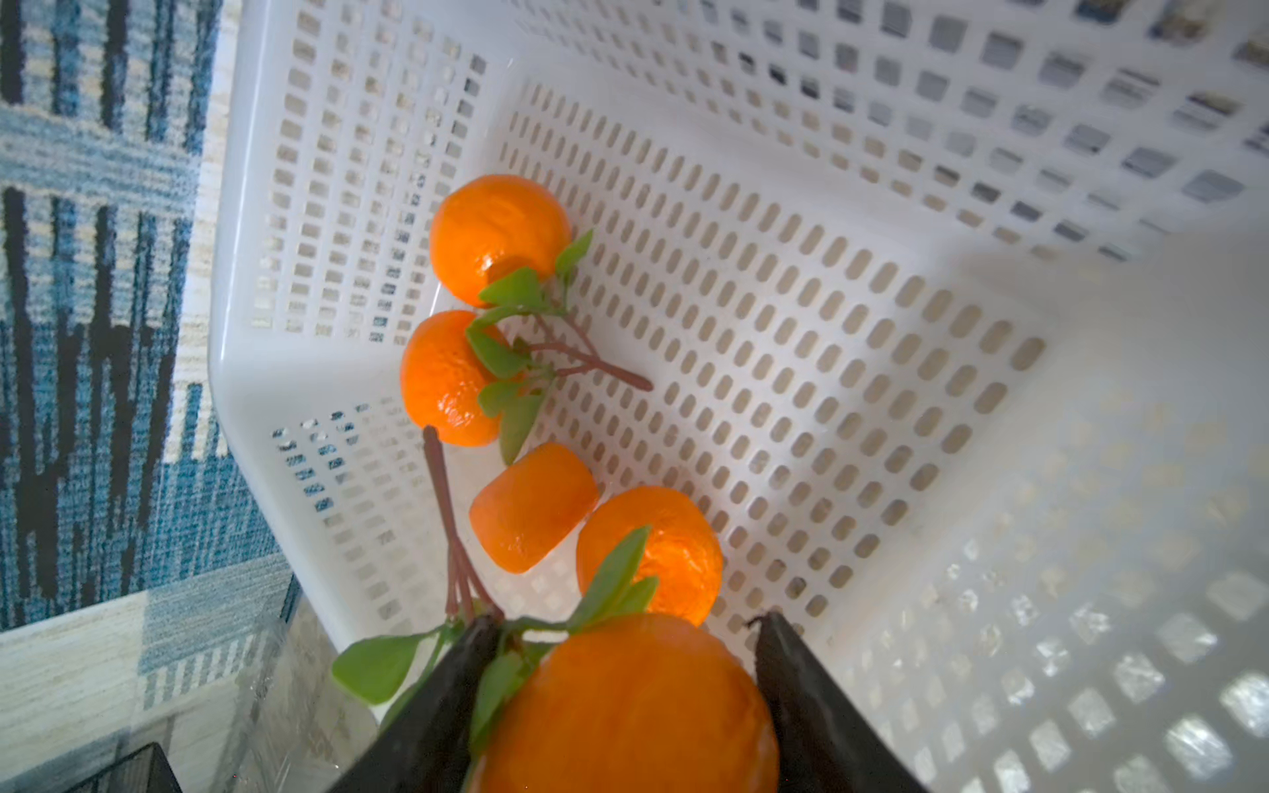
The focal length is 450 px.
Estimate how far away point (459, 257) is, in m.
0.187
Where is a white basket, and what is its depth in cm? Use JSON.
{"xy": [940, 339], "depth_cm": 15.0}
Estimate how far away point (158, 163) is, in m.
0.225
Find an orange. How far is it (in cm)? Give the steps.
Location: (499, 224)
Edge pixels: (432, 266), (560, 205)
Apparent span = √((560 - 432)² + (266 - 205)²) = 142 px
True span ≈ 6.1 cm
Depth = focal length · true span / apparent span = 450 · 6.1 / 142 = 19.3 cm
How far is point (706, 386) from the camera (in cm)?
19.4
